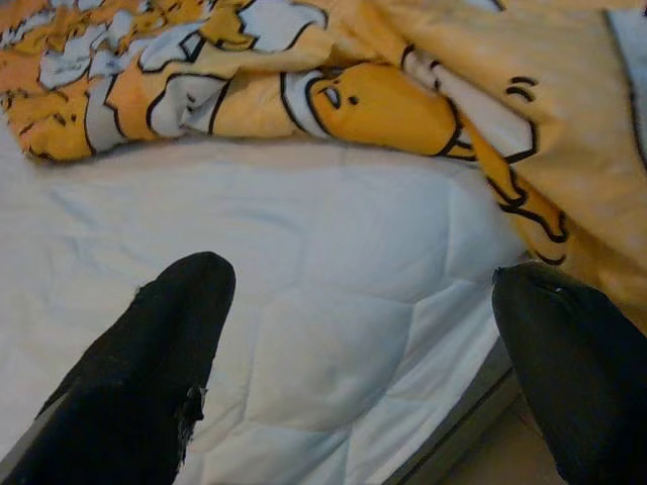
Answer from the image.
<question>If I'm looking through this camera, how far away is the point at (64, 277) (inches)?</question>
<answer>15.9in</answer>
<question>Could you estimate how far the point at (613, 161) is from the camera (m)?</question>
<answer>0.278m</answer>
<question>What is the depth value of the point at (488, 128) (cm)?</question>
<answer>30.9cm</answer>
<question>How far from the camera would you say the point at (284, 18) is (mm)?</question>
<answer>427mm</answer>
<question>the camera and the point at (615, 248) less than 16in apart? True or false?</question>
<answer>true</answer>
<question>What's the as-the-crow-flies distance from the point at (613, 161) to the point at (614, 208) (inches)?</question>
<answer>1.3in</answer>
